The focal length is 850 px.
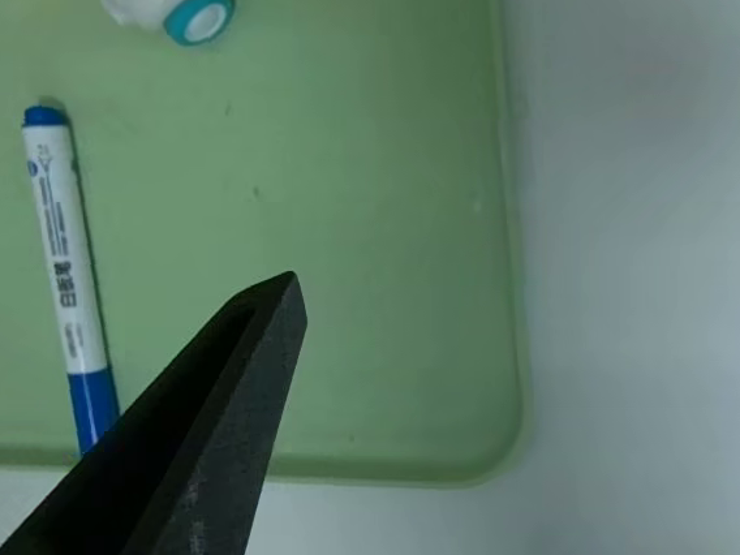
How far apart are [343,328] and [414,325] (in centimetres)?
3.0

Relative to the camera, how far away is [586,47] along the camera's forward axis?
282mm

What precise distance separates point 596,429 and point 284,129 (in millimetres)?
160

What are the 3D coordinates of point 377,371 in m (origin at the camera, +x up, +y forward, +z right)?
(-0.036, 0.330, 0.004)

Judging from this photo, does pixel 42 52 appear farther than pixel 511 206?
Yes

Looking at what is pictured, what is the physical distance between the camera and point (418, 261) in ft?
1.04

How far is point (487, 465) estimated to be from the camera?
12.36 inches

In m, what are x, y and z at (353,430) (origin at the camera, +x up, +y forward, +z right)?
(-0.060, 0.338, -0.005)

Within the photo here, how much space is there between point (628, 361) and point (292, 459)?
0.471ft

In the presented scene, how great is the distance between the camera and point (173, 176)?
357 millimetres

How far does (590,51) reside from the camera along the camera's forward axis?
282 mm

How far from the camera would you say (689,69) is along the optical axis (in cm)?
26.8

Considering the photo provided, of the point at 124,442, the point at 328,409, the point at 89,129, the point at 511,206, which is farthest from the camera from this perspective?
the point at 89,129

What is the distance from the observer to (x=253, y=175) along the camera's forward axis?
34.2 cm

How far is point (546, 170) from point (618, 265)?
4.1 cm

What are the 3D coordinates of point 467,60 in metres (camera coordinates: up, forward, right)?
(0.075, 0.300, 0.035)

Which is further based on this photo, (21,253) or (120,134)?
(21,253)

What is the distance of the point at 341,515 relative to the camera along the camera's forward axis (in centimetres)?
34.5

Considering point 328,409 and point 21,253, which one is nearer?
point 328,409

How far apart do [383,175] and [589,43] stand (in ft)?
0.29

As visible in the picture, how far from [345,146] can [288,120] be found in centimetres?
2.5

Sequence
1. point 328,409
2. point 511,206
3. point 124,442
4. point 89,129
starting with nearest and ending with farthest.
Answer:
point 124,442
point 511,206
point 328,409
point 89,129

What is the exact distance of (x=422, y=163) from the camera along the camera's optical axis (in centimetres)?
31.1
